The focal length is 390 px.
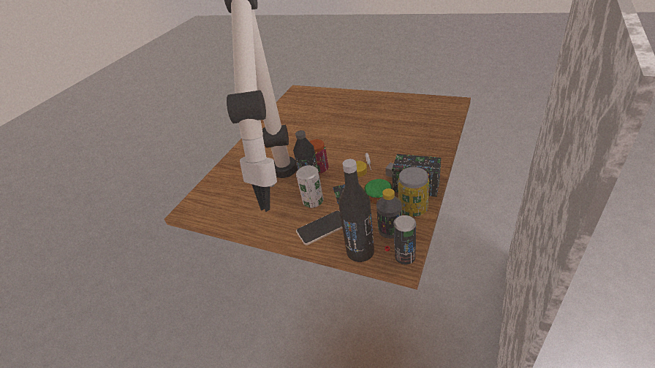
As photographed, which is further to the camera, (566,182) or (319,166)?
(319,166)

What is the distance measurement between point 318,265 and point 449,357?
809mm

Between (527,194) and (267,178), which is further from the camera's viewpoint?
(527,194)

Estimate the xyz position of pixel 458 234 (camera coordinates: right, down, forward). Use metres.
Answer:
(0.744, 0.284, 2.204)

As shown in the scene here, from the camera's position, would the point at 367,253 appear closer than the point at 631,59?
No

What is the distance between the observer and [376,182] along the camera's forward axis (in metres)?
1.201

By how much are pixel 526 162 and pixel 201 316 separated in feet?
7.282

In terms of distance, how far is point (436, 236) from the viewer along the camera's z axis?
7.264 ft

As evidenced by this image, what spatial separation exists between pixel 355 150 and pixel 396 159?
10.01 inches

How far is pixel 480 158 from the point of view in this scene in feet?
8.802

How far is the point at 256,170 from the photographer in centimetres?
92.3

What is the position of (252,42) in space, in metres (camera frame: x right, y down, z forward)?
(-0.184, -0.346, 0.953)

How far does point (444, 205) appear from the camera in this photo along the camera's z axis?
2.388m

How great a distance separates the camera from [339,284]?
80.93 inches

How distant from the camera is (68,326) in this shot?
208.5 centimetres

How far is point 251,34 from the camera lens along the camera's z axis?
956 mm

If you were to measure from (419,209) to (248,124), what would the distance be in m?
0.530
